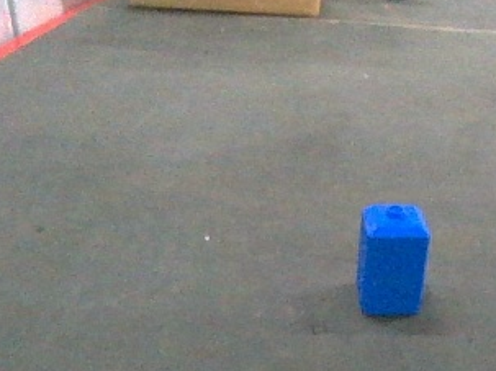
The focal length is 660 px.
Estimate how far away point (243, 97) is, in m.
0.984
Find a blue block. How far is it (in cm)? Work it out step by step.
Location: (395, 232)
Endpoints: (387, 316), (398, 204)
Apparent span = √((398 − 387)² + (316 − 204)²) = 113 px
Physical span ≈ 8.6 cm
Depth = focal length × physical span / apparent span = 660 × 8.6 / 113 = 50.2 cm
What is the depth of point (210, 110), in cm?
92.1
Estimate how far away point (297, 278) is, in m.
0.545
